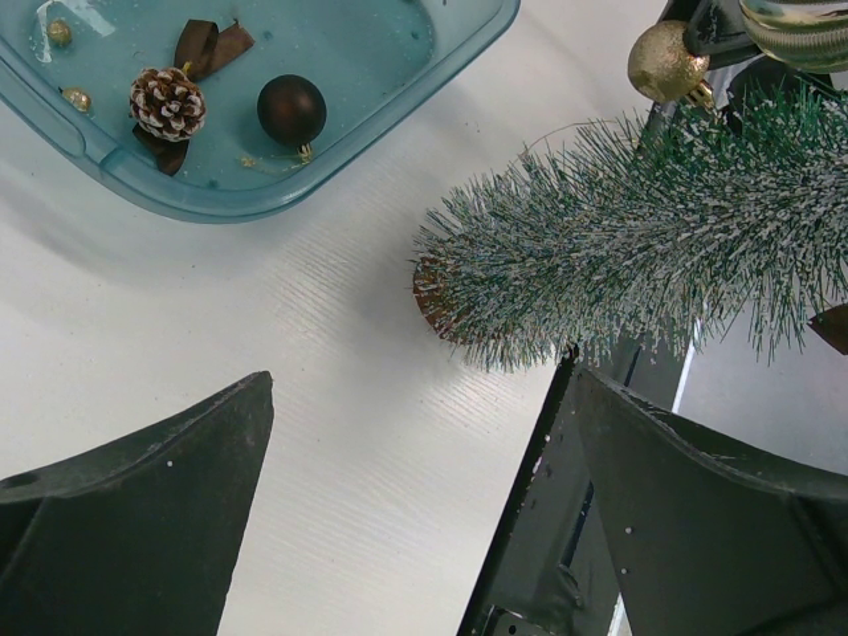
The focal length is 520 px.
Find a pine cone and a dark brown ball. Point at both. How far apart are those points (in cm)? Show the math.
Pine cone: at (166, 102), depth ≈ 32.0 cm
Dark brown ball: at (289, 106), depth ≈ 34.8 cm
Difference in the image plane ≈ 7.0 cm
Depth difference = 34.8 - 32.0 = 2.8 cm
Total distance = sqrt(difference in the image plane^2 + depth difference^2) = sqrt(7.0^2 + 2.8^2) = 7.5 cm
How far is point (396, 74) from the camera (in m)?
0.442
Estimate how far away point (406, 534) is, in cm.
36.2
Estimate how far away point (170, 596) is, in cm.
9.0
